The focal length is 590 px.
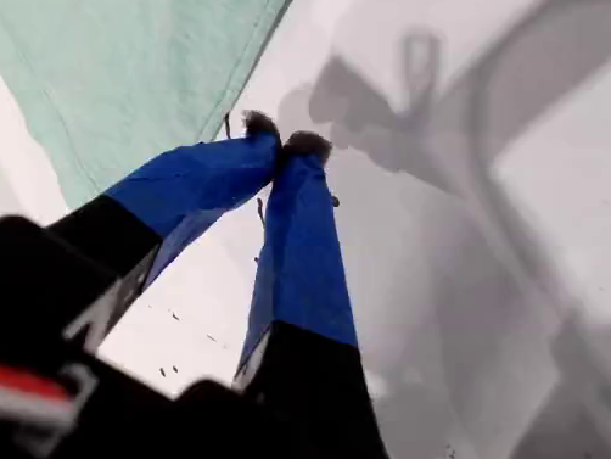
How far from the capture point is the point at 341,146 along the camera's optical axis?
21.4cm

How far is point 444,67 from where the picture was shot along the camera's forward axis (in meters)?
0.185

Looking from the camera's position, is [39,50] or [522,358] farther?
[39,50]

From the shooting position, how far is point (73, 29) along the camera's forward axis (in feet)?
0.970

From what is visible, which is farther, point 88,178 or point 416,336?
point 88,178

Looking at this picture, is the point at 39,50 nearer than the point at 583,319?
No

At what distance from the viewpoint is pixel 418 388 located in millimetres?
217

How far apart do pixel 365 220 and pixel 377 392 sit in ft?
0.215

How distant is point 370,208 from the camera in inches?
8.37

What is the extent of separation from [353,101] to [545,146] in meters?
0.065

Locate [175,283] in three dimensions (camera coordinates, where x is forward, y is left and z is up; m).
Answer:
(0.293, 0.064, -0.026)

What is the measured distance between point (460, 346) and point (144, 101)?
0.172m

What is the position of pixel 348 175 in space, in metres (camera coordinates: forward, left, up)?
(0.215, -0.016, 0.019)

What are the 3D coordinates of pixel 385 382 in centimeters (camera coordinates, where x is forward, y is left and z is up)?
(22.5, -2.9, -5.7)

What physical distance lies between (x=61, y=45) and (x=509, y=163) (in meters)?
0.241

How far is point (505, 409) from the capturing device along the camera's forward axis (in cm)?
19.8

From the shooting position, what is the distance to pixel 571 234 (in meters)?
0.173

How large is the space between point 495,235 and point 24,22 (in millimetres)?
284

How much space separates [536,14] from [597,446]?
12.5 cm

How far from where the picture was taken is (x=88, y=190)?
0.323 meters

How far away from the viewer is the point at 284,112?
0.227 metres
